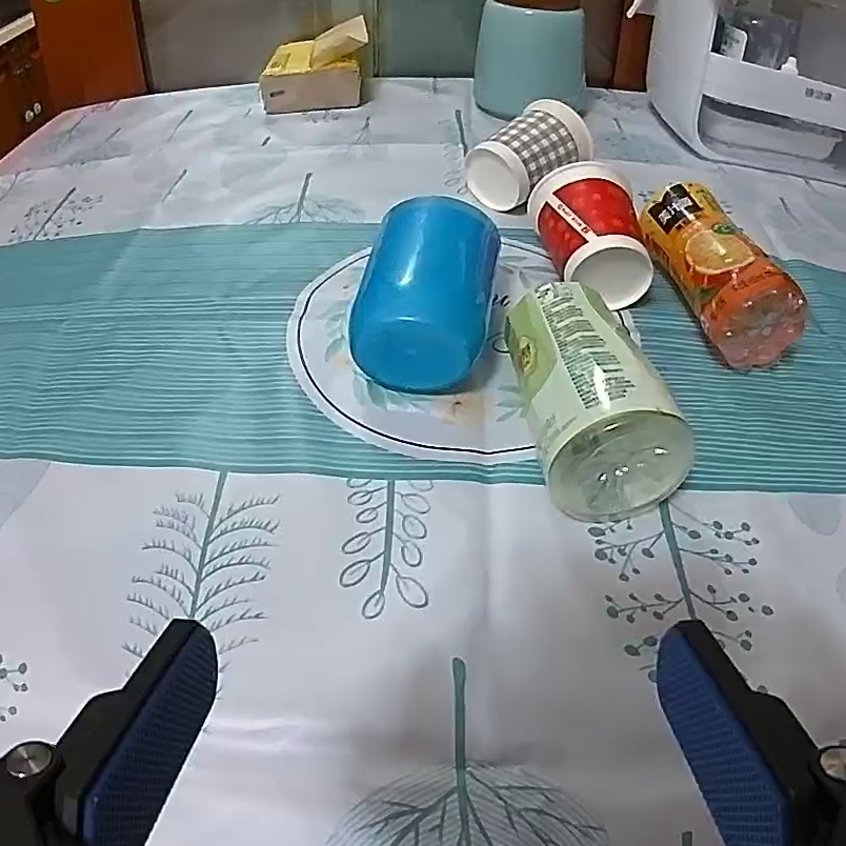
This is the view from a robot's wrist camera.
Estimate the real-world distance between the blue plastic cup at (425, 293) and the red paper cup at (583, 217). [centimeters] Round it. About 12 cm
Estimate the real-world distance between the orange juice bottle at (747, 302) and the white towel-covered organiser at (805, 93). [centimeters] Round it. About 35 cm
Measure the width of the blue plastic cup at (425, 293) from the image. [centimeters] Round it. About 6 cm
Which of these two is further from the camera: the red paper cup at (583, 217), the white towel-covered organiser at (805, 93)? The white towel-covered organiser
Find the depth of the orange juice bottle at (747, 302). [centimeters] Round it. About 31 cm
